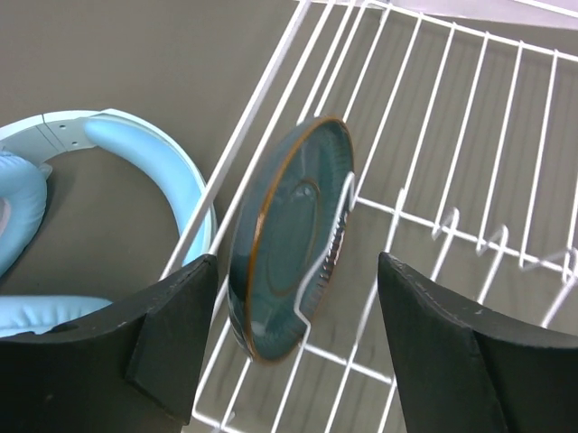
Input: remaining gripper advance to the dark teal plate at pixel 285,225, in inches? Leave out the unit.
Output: 1.4
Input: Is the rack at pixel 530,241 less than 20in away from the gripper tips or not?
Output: Yes
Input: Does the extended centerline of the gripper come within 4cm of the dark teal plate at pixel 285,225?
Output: Yes
